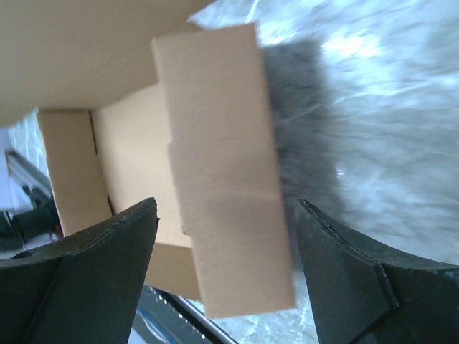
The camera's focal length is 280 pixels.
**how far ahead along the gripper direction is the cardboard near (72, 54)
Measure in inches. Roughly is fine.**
4

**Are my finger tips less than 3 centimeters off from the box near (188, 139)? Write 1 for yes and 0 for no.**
0

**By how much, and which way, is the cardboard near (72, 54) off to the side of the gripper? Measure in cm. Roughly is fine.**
11 left

